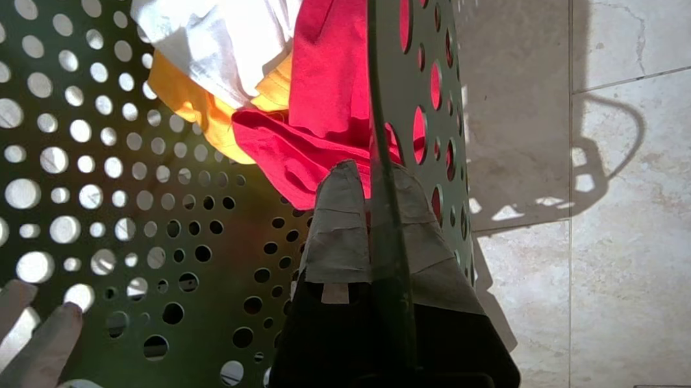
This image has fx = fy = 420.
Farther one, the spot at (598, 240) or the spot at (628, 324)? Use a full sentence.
In this photo, of the spot at (598, 240) and the spot at (628, 324), the more distant one is the spot at (628, 324).
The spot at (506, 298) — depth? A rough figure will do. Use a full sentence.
Looking through the camera, the spot at (506, 298) is about 0.65 m away.
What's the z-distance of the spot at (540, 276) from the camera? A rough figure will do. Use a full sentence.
The estimated depth of the spot at (540, 276) from the camera is 0.61 m.
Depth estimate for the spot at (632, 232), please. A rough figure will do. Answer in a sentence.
The distance between the camera and the spot at (632, 232) comes out to 0.55 m.
